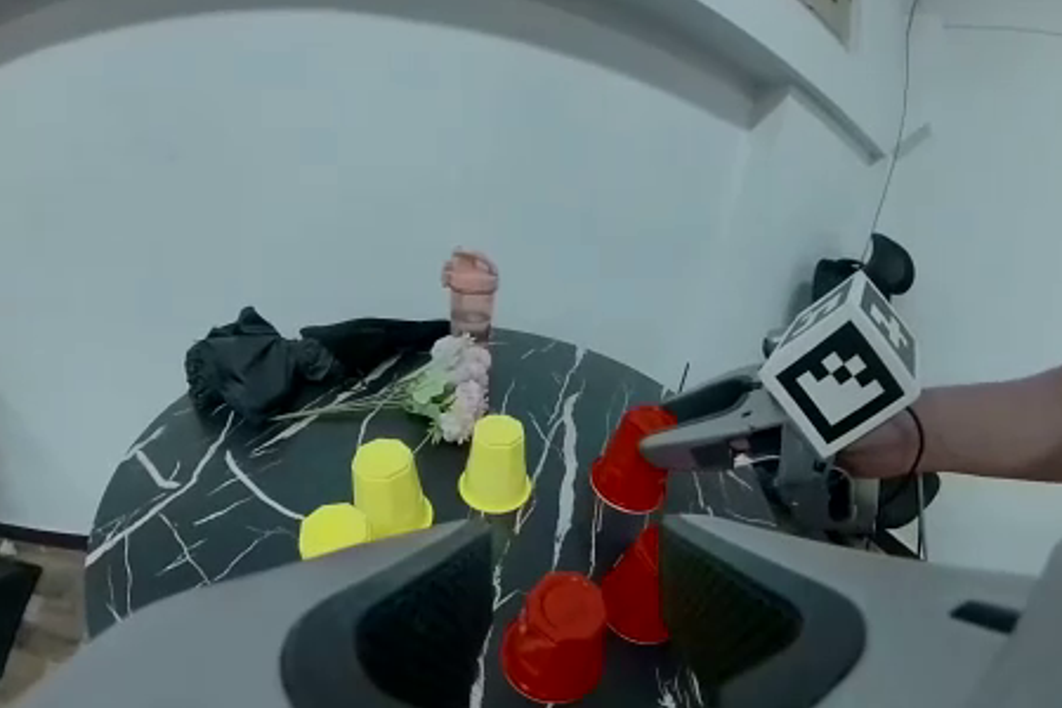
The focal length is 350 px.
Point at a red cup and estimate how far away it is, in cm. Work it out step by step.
Location: (624, 477)
Opposite edges: (625, 511), (636, 407)
Apparent size = √((636 − 625)² + (511 − 407)²) = 105 px
True size ≈ 9.0 cm
Distance = focal length × true size / apparent size = 350 × 9.0 / 105 = 30.0 cm
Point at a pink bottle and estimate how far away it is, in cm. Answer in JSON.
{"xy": [473, 279], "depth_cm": 57.5}
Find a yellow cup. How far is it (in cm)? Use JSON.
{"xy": [494, 487], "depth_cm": 32.2}
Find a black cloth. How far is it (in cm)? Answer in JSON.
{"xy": [246, 369], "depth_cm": 34.6}
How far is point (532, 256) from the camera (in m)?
0.783
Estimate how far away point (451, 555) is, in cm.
8.6
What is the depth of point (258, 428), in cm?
34.6
